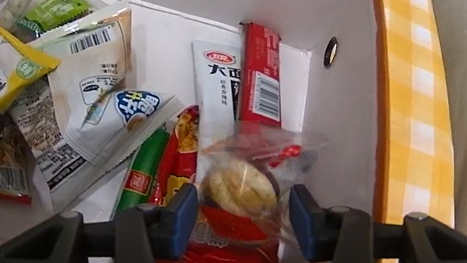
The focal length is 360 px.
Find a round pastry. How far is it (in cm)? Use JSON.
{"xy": [236, 186], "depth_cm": 14.2}
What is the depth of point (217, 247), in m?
0.182
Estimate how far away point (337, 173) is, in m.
0.183
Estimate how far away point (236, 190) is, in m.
0.141
